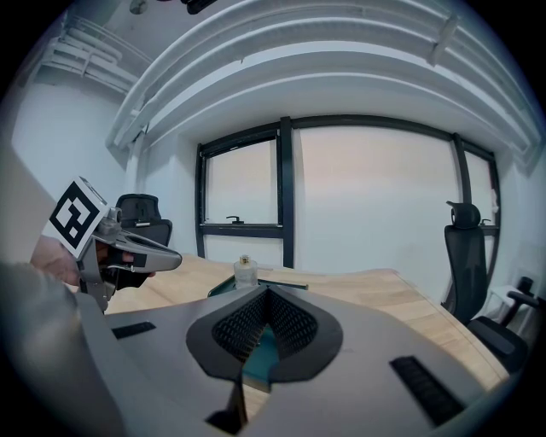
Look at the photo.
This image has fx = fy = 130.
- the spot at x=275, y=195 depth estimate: 0.961 m.
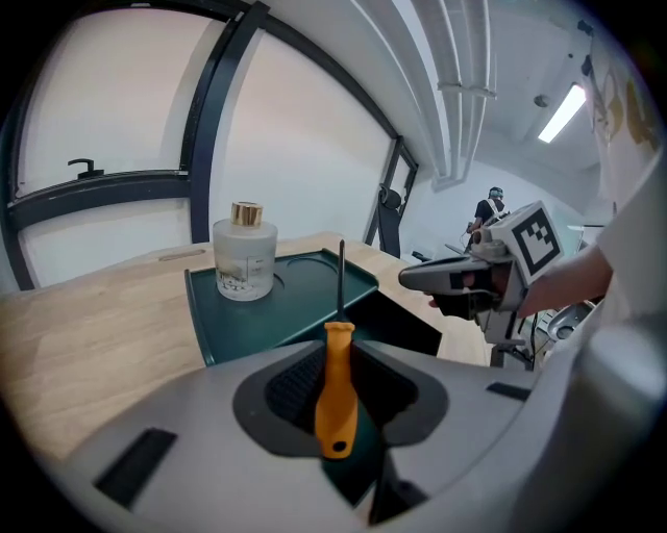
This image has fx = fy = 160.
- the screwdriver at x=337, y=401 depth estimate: 0.095 m.
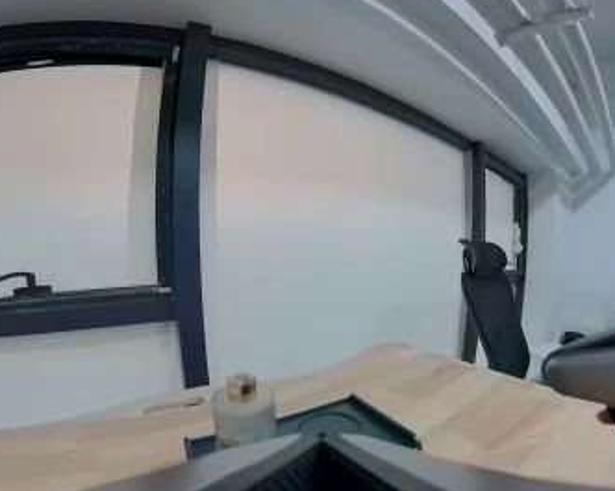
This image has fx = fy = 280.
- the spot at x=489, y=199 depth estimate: 1.832 m.
